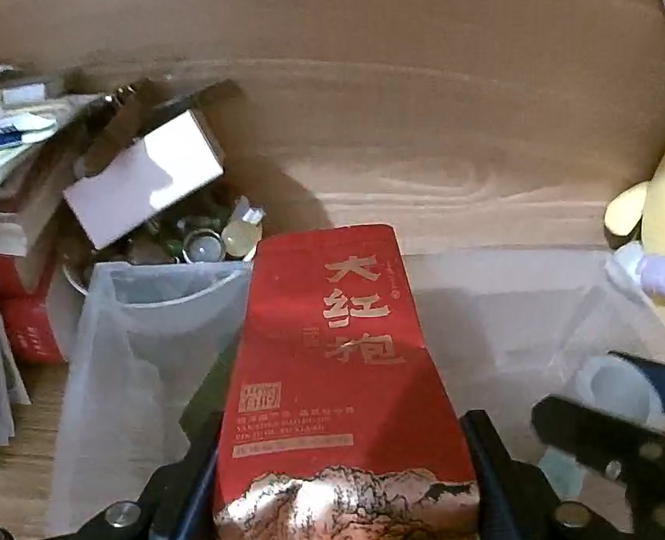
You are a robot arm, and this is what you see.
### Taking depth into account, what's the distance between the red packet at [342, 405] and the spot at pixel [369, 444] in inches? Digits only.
0.6

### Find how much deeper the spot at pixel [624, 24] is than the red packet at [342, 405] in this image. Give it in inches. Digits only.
5.9

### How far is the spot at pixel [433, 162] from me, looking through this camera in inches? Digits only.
12.2

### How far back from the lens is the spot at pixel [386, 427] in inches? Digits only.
3.9

